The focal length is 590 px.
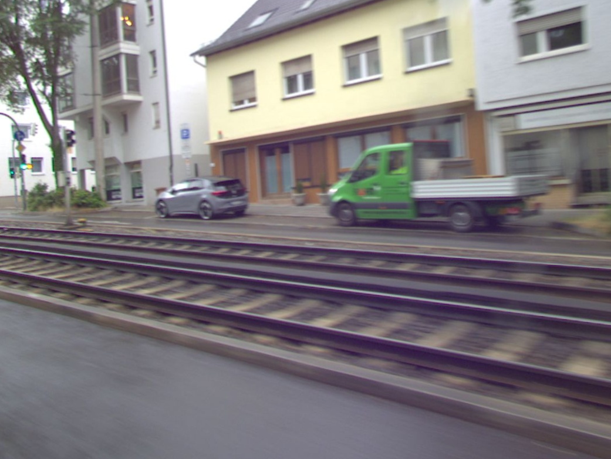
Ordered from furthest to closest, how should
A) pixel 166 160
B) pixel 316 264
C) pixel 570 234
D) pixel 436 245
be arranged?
pixel 166 160 → pixel 570 234 → pixel 436 245 → pixel 316 264

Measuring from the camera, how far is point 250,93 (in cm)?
2606

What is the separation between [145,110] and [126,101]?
3.60 ft

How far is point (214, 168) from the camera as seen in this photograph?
27749 mm

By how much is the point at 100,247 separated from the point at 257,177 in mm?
13176

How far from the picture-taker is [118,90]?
30.9 metres

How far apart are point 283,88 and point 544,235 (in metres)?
14.2

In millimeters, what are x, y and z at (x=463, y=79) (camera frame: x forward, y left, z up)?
(19050, -5271, 4831)

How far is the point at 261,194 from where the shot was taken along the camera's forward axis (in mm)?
25980

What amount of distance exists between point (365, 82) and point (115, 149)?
1715 cm

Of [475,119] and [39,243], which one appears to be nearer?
[39,243]

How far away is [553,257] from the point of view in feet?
30.0

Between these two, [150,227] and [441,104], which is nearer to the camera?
[441,104]

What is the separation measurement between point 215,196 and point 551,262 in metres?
14.1

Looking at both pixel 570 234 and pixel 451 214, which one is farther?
pixel 451 214

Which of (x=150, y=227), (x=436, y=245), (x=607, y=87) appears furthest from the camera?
(x=150, y=227)

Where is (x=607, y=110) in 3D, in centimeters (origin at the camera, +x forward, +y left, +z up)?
(1608, -846, 323)

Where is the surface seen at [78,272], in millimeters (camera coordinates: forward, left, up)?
(10523, 4020, -736)

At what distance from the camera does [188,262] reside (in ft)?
33.1

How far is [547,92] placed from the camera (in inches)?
668

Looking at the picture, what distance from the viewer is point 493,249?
11.3 meters

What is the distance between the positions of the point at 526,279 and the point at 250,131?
1929 cm

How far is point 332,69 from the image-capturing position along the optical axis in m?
22.6
